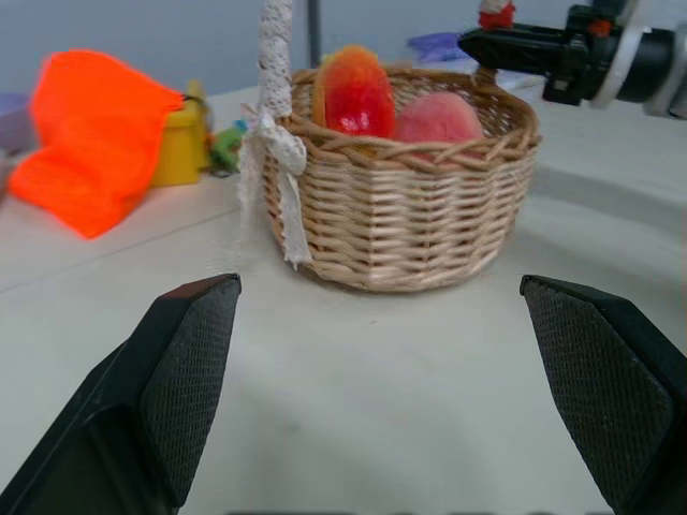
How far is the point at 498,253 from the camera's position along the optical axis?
0.315 meters

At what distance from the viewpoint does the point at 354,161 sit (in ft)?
0.756

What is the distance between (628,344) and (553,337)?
0.92 inches

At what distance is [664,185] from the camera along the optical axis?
0.415 metres

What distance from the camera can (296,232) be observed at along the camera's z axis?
259 millimetres

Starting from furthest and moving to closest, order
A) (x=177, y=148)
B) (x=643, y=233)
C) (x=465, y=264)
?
(x=177, y=148), (x=643, y=233), (x=465, y=264)

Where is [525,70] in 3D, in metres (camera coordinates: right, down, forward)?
(0.138, -0.143, 0.317)

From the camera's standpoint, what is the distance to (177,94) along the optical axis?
16.66 inches

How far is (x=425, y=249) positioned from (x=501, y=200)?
2.44 inches

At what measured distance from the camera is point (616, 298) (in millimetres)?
78

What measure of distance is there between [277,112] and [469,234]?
141mm

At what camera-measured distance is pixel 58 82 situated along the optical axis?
1.329 ft

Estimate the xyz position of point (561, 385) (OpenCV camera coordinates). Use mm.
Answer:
(45, 26, 86)

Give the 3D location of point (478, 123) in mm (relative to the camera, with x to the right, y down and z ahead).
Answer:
(94, -94, 292)

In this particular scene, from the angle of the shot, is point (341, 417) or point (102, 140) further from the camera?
point (102, 140)

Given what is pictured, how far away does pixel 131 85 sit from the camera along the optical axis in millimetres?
411

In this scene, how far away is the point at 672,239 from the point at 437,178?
0.775 ft

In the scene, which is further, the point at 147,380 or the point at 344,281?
the point at 344,281

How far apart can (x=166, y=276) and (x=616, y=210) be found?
0.382 meters

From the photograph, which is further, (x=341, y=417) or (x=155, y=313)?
(x=341, y=417)

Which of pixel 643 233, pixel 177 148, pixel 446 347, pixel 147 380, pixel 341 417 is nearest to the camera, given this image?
pixel 147 380

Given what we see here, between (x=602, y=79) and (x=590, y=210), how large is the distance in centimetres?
11.9

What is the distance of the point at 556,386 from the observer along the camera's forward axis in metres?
0.088
